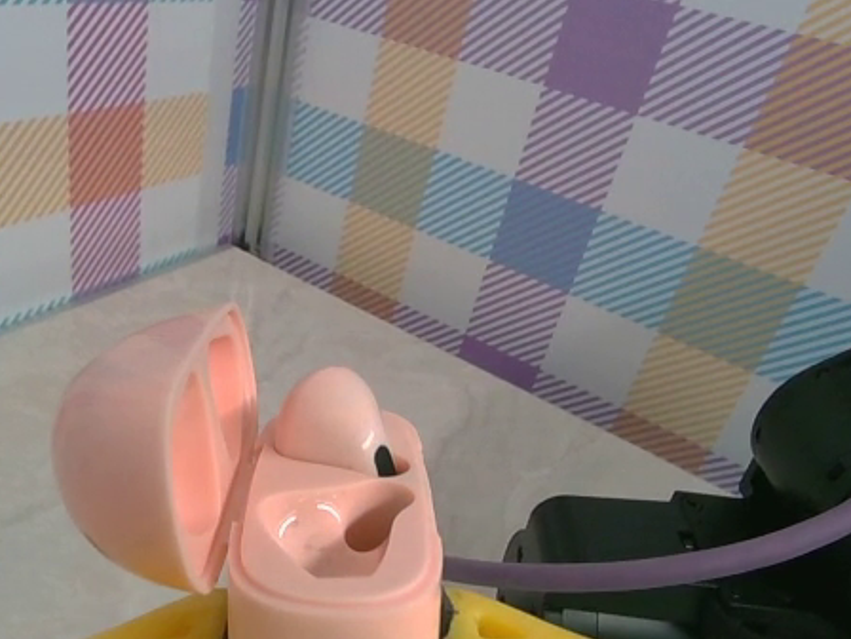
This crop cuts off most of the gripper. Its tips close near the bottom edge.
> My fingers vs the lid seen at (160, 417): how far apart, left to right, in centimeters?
left by 1.7
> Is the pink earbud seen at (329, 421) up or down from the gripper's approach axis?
up
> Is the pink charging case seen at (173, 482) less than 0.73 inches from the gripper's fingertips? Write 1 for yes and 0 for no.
0
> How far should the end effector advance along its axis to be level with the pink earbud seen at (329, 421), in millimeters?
9
